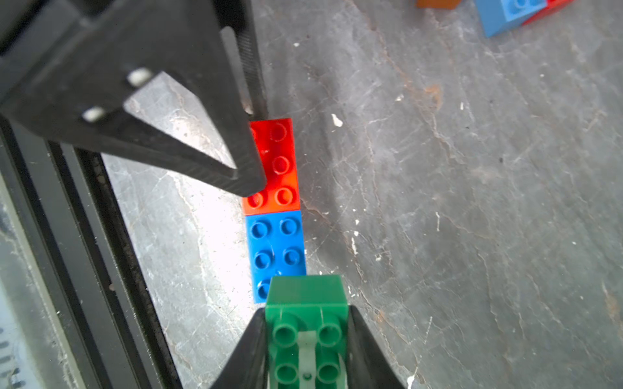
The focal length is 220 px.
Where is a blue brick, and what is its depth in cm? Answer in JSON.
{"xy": [275, 242], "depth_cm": 12.0}
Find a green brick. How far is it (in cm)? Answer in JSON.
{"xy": [306, 301], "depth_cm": 8.3}
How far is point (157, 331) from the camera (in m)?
0.184
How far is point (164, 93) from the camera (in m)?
0.172
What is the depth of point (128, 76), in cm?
5.7
